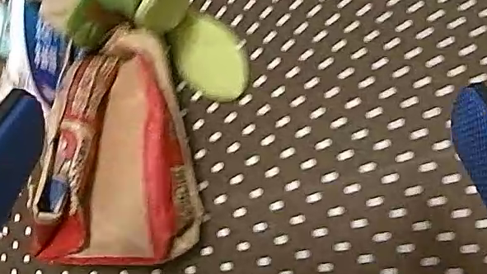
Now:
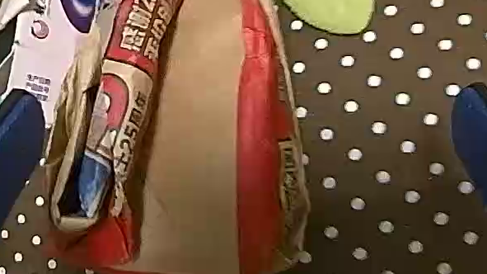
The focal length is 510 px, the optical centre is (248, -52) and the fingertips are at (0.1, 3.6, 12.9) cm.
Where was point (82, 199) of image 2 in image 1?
[51, 202]
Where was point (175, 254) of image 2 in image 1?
[112, 241]
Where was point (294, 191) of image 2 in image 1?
[186, 199]
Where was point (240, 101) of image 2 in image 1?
[145, 141]
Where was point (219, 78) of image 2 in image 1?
[133, 128]
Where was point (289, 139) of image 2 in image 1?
[180, 165]
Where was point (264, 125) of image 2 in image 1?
[160, 155]
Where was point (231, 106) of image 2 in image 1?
[140, 144]
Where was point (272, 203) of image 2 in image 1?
[169, 206]
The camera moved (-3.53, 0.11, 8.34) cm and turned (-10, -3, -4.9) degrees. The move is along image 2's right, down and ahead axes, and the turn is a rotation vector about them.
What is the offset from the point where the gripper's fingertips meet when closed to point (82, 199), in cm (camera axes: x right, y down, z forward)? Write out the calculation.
Match in image 1: (51, 202)
Lens distortion: too large to triangulate
Depth ≈ 11.4 cm
Right of the camera ≈ -4.2 cm
Down from the camera ≈ 6.4 cm
Offset = (right, down, depth) - fingertips = (-4.2, 6.4, 11.4) - (0.1, 3.6, 12.9) = (-4.3, 2.8, -1.5) cm
Would the fingertips close on that exact spot? no
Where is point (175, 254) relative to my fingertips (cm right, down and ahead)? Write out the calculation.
Match in image 1: (112, 241)
Lens distortion: too large to triangulate
Depth ≈ 11.7 cm
Right of the camera ≈ -1.9 cm
Down from the camera ≈ 8.1 cm
Offset = (right, down, depth) - fingertips = (-1.9, 8.1, 11.7) - (0.1, 3.6, 12.9) = (-2.0, 4.5, -1.2) cm
Would the fingertips close on that exact spot? no
